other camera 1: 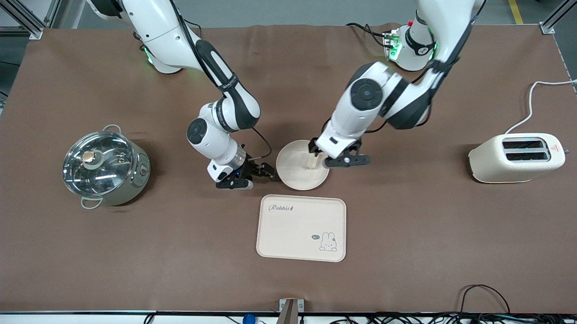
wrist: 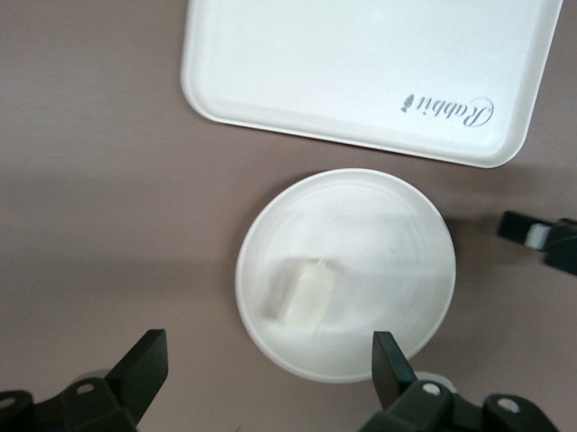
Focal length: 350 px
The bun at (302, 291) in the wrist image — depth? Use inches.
That's 12.7 inches.
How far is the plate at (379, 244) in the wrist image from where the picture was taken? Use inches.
Roughly 12.8 inches.
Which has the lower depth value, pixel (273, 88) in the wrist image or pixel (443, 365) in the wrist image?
Should be pixel (273, 88) in the wrist image.
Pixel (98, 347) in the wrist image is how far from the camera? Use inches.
About 12.6 inches from the camera.
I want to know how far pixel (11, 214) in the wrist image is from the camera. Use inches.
Roughly 11.5 inches.
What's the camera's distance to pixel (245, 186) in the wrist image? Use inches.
12.2 inches or so.
